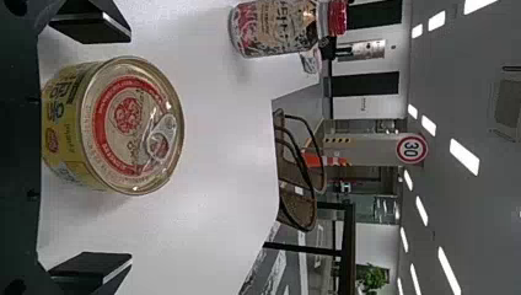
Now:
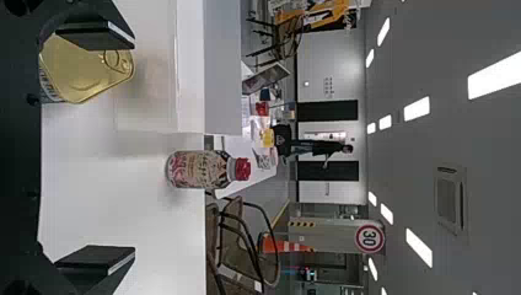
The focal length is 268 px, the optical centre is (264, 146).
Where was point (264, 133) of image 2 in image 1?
hidden
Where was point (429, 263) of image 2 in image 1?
[474, 171]
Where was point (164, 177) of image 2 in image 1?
[227, 39]
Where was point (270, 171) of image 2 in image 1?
[315, 77]
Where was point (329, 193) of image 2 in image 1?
[366, 108]
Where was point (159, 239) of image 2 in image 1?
[232, 119]
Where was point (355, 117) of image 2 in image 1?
[398, 20]
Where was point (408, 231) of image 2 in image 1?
[453, 142]
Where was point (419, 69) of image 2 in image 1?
out of view
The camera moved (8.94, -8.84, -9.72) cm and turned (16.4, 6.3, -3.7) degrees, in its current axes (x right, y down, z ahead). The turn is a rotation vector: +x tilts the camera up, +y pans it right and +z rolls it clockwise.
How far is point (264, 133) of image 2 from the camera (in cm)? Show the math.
In image 1: hidden, so can't triangulate
Estimated depth ≈ 161.4 cm
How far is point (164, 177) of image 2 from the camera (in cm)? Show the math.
In image 1: (227, 39)
Lens distortion: small
Corrected for the turn = (227, 39) rotated by (-16.4, -6.3, 3.7) degrees = (204, 117)
Parallax in y = 117 − 177 = -60 px
Pixels from centre = 117 − 146 = -29 px
Depth = (focal length × move down − pixels from centre × move ahead) / parallax = (268 × (-8.84) − (-29) × (-9.72)) / (-60) = (-2369.12 − 281.88) / (-60) = -2651 / (-60) = 44.2 cm
